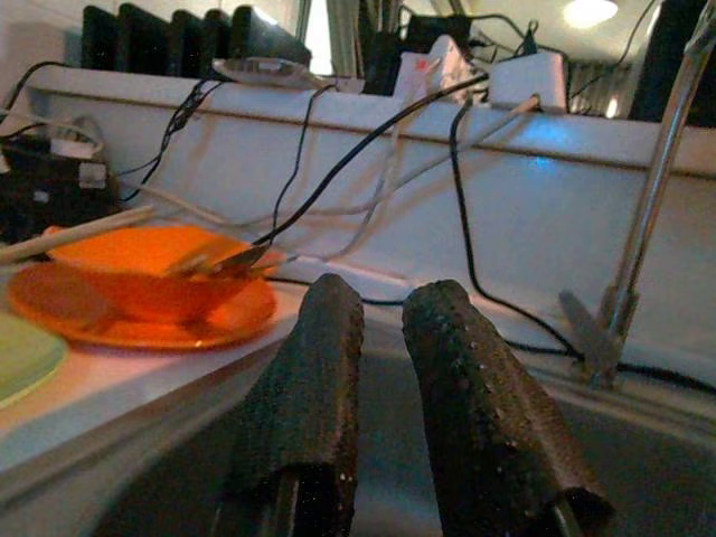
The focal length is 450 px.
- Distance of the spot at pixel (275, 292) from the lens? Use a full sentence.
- Along the camera's viewing axis, the spot at pixel (275, 292) is 51 cm out.
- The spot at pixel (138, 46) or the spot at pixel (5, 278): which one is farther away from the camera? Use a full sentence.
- Of the spot at pixel (138, 46) and the spot at pixel (5, 278), the one sitting further away is the spot at pixel (138, 46).
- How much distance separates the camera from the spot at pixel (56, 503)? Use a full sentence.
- The camera sees the spot at pixel (56, 503) at a depth of 19 cm.
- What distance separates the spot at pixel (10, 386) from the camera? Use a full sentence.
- The picture puts the spot at pixel (10, 386) at a depth of 24 cm.
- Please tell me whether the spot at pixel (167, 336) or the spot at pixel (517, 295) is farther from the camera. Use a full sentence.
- Given the spot at pixel (167, 336) and the spot at pixel (517, 295), the farther one from the lens is the spot at pixel (517, 295).
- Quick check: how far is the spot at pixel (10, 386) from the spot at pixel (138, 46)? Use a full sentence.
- In the real scene, the spot at pixel (10, 386) and the spot at pixel (138, 46) are separated by 63 cm, point to point.
